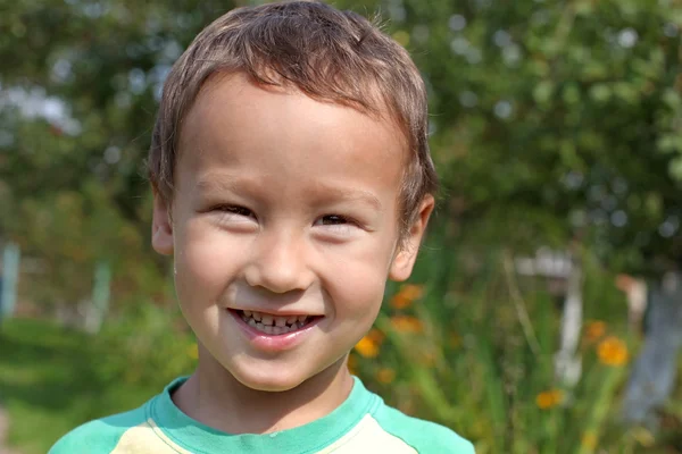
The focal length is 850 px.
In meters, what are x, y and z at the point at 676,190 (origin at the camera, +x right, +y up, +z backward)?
(1.71, 0.19, -4.32)

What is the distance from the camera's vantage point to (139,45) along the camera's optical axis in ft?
21.6

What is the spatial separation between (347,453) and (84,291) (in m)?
13.8

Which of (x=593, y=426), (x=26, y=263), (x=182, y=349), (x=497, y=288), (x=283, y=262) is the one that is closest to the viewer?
(x=283, y=262)

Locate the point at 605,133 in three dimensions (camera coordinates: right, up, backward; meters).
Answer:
(1.36, 0.48, -4.35)

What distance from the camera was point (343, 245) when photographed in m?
1.34

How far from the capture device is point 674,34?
3.91 m

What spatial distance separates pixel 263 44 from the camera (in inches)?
54.6

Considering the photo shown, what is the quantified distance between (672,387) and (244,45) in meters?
4.84

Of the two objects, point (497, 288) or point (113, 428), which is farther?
point (497, 288)

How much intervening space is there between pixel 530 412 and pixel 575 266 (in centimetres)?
194

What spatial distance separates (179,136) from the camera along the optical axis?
4.66 ft

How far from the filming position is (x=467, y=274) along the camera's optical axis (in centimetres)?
426

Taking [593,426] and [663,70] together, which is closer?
[593,426]

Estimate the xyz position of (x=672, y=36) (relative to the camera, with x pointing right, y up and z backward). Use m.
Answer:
(1.52, 0.88, -3.90)

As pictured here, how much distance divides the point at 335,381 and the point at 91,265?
13.0m

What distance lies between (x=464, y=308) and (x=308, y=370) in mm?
2378

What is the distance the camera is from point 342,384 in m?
1.52

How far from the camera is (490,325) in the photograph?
3375 millimetres

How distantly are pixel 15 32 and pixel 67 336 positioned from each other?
917 centimetres

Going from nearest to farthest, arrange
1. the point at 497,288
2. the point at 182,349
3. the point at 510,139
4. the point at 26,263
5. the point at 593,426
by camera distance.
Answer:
the point at 593,426
the point at 497,288
the point at 510,139
the point at 182,349
the point at 26,263

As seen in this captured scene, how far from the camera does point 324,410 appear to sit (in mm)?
1474

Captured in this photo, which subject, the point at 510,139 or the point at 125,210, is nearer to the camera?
the point at 510,139
